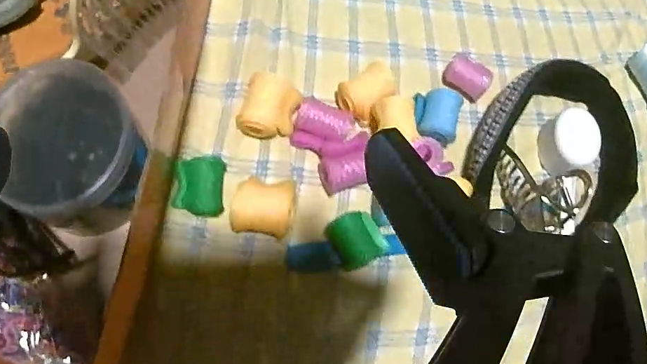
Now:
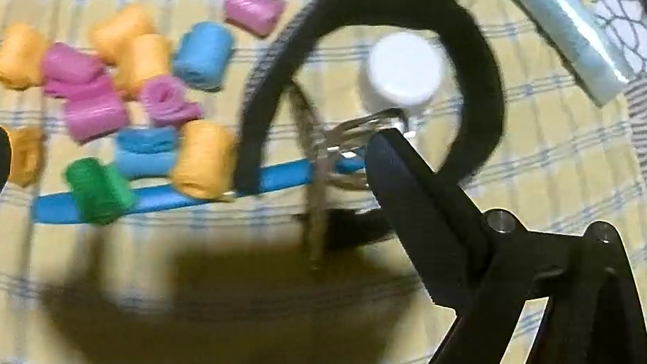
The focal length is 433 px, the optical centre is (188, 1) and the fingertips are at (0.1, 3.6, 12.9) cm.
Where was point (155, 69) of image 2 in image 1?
[409, 128]
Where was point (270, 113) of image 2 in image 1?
[495, 170]
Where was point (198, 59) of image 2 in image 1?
[440, 121]
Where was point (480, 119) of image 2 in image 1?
[618, 179]
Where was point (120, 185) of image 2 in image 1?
[376, 233]
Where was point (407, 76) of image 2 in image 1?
[582, 144]
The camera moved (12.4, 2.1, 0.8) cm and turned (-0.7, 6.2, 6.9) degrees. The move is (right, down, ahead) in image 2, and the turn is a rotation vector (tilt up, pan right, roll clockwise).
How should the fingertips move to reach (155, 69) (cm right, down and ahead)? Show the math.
Same point in image 1: (409, 128)
Lens distortion: too large to triangulate
Depth ≈ 21.6 cm
Right of the camera = (x - centre x) × depth / focal length = (155 - 188) × 21.6 / 433 = -1.6 cm
Down from the camera = (y - centre y) × depth / focal length = (69 - 1) × 21.6 / 433 = 3.4 cm
Offset = (right, down, depth) - fingertips = (-1.6, 3.4, 21.6) - (0.1, 3.6, 12.9) = (-1.7, -0.2, 8.7) cm
Between the fingers? no
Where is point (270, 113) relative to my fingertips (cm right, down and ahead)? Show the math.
Same point in image 1: (495, 170)
Lens distortion: too large to triangulate
Depth ≈ 19.9 cm
Right of the camera ≈ 3.9 cm
Down from the camera ≈ 5.3 cm
Offset = (right, down, depth) - fingertips = (3.9, 5.3, 19.9) - (0.1, 3.6, 12.9) = (3.8, 1.7, 7.0) cm
Between the fingers? no
